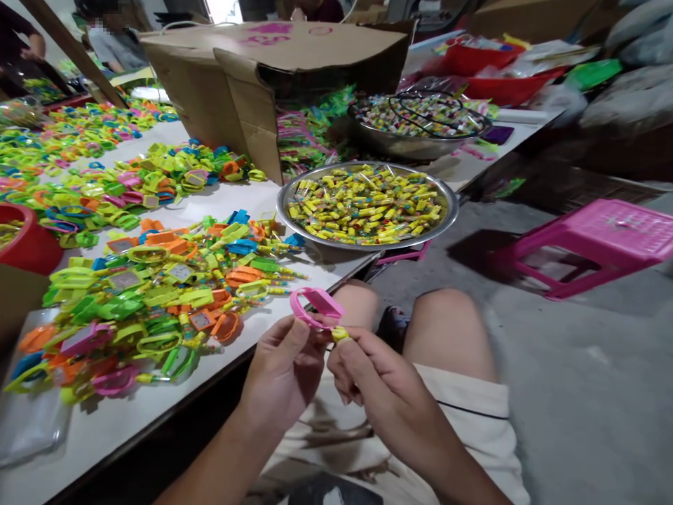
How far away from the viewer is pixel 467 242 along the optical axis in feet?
4.167

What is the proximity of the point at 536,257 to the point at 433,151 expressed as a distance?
101.0 cm

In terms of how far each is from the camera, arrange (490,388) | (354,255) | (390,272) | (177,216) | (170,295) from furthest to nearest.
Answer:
(390,272), (177,216), (354,255), (490,388), (170,295)

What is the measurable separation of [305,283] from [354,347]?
0.243 m

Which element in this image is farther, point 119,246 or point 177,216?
point 177,216

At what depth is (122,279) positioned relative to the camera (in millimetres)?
282

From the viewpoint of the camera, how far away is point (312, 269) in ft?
1.439

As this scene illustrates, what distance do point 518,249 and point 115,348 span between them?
1270mm

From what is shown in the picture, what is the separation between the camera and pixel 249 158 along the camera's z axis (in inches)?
24.62

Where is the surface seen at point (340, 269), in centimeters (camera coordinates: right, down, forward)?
(0.5, 4.6, 44.6)

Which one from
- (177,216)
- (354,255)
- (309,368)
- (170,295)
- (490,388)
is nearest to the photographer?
(309,368)

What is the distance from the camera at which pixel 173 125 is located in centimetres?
95.4

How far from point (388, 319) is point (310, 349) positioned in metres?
0.748

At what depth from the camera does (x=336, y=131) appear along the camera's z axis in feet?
2.280

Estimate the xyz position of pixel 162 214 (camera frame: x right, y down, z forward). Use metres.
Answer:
(-0.487, -0.141, 0.532)

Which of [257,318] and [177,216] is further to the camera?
[177,216]

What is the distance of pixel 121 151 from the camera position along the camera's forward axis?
30.18 inches

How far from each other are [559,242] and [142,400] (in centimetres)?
128.0

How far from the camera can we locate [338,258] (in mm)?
462

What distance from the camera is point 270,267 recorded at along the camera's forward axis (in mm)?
391

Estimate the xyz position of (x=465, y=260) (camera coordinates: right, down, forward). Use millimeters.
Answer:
(606, 53, 1204)

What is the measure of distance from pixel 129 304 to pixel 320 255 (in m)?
0.351

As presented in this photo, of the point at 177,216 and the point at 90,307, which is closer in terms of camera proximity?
the point at 90,307
